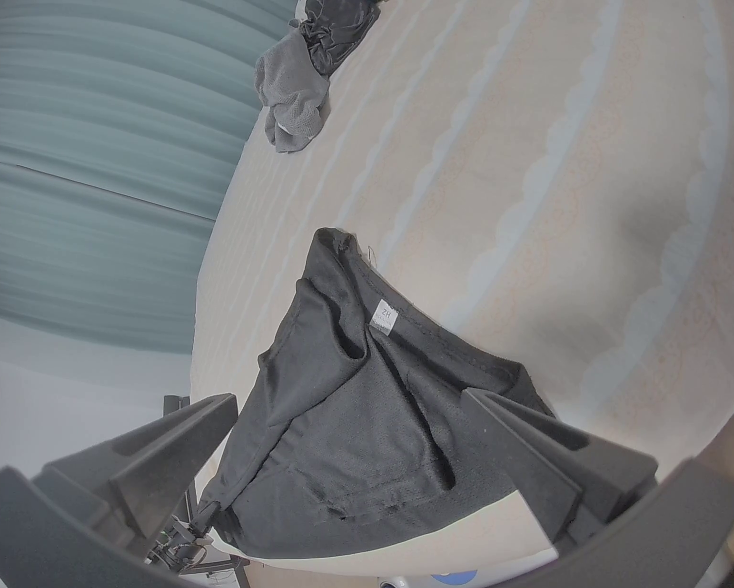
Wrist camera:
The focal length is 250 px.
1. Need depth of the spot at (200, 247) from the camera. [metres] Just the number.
1.50
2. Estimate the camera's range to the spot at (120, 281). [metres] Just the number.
1.34
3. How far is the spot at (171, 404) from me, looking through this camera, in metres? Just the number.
1.79
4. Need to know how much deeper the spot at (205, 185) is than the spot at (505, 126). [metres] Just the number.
1.12
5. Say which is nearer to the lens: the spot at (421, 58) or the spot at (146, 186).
spot at (421, 58)
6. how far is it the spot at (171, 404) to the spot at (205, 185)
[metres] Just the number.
1.99
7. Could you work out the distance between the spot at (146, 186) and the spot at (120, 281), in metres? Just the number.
0.84
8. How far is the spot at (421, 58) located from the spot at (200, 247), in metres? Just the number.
1.81
